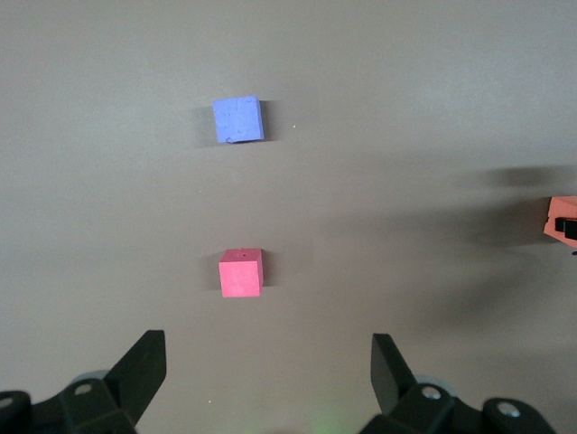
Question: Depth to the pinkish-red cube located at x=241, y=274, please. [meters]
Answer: The distance between the lens and the pinkish-red cube located at x=241, y=274 is 0.545 m.

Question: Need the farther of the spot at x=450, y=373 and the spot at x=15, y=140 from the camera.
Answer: Seen from the camera, of the spot at x=450, y=373 and the spot at x=15, y=140 the further one is the spot at x=450, y=373.

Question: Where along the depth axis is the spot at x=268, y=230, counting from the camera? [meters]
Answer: The z-distance from the camera to the spot at x=268, y=230 is 0.586 m.

